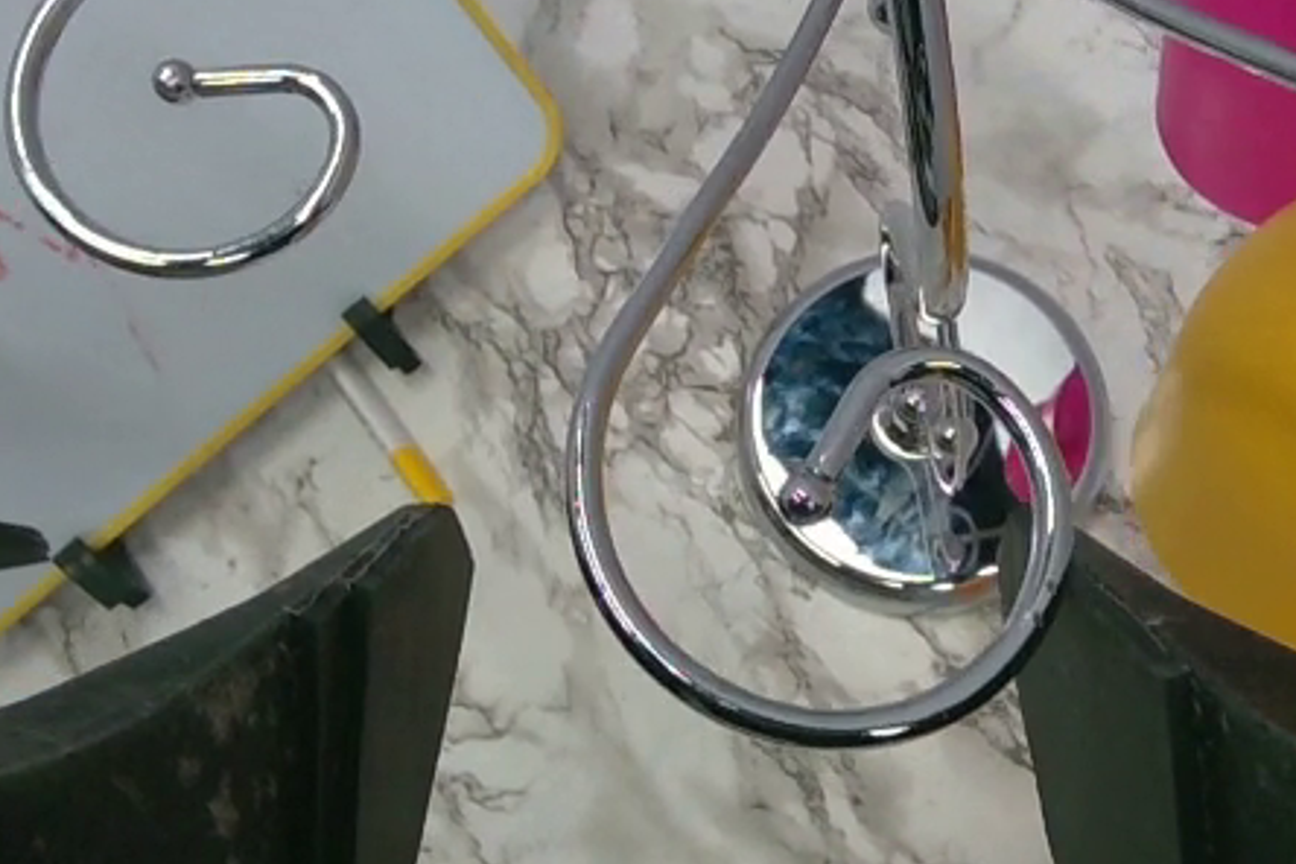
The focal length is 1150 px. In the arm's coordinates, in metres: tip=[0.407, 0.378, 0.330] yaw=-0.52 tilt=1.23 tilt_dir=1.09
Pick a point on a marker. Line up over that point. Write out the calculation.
Marker: pixel (415, 468)
Where the gripper would land: (845, 716)
Error right in the image ≈ -0.176 m
Error up in the image ≈ 0.103 m
Image right, in the arm's axes = (cos(yaw), sin(yaw)) = (cos(-0.52), sin(-0.52)) = (0.868, -0.497)
Image up, in the arm's axes = (-sin(yaw), cos(yaw)) = (0.497, 0.868)
Move = error right * image right + error up * image up = -0.176 * (0.868, -0.497) + 0.103 * (0.497, 0.868) = (-0.102, 0.177) m
Target = tip + move = (0.407, 0.378) + (-0.102, 0.177) = (0.305, 0.555) m
Distance to move = sqrt((-0.102)^2 + 0.177^2) = 0.204 m
Lined up already (within 0.02 m)? 0.204 >= 0.02, so no
